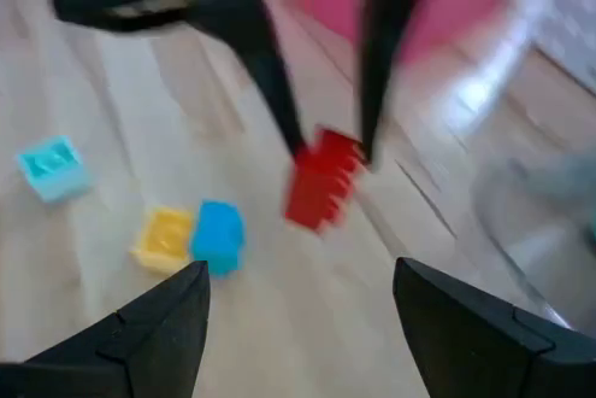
Which half of the frame is the worse place to drop a tool that must not touch the blue block at [57, 175], right or left? Return JSON.
=> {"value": "left"}
Sweeping your eyes across this photo in one direction, from which side, right or left, should you start so that the red block at [328, 164] is seen before the yellow block at [159, 251]? Return JSON.
=> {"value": "right"}
When adding a border on one side to centre the blue block at [57, 175], which side gets the border, right or left? Return JSON.
=> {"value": "left"}
To drag a cursor across this photo from the yellow block at [159, 251] to the red block at [328, 164], which way would you move the mouse, right or left? Return JSON.
=> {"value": "right"}
Using a depth slice that isolates whichever of the red block at [328, 164] and the blue block at [57, 175] is nearer, would the slice contain the blue block at [57, 175]? Return JSON.
=> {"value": "no"}
If a depth image from this camera shows near things brighter, would the blue block at [57, 175] appear brighter than the red block at [328, 164]? Return JSON.
=> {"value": "no"}
